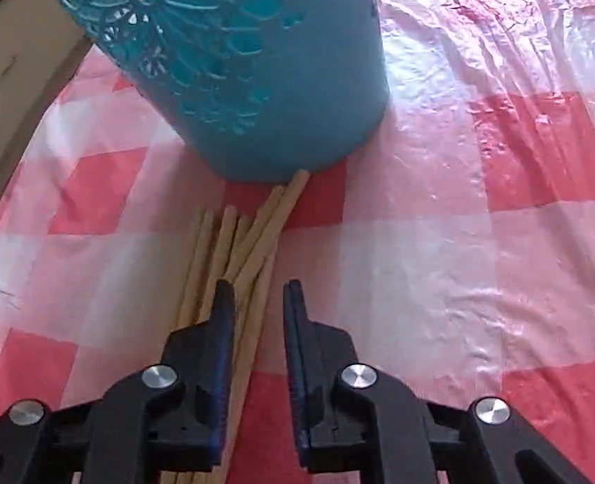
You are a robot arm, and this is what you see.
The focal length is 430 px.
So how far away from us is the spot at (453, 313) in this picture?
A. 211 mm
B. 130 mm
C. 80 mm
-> B
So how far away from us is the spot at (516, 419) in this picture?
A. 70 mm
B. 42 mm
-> A
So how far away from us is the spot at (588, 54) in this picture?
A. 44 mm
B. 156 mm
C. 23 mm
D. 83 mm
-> B
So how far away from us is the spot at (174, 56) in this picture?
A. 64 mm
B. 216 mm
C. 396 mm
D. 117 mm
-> D
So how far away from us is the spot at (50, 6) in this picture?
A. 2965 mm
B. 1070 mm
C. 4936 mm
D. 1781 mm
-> B
